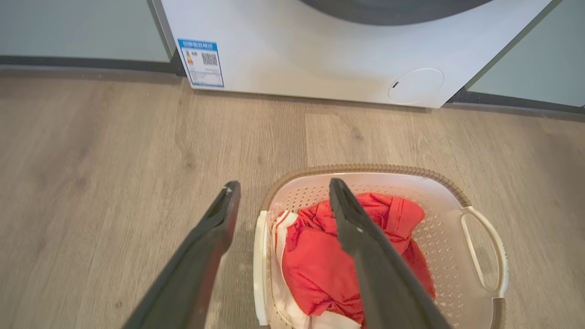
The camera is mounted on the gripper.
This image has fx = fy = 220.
### narrower than 4 centimeters, the blue label located at [201, 61]? (Y/N)
N

### Depth reading at the blue label located at [201, 61]?
41.9 centimeters

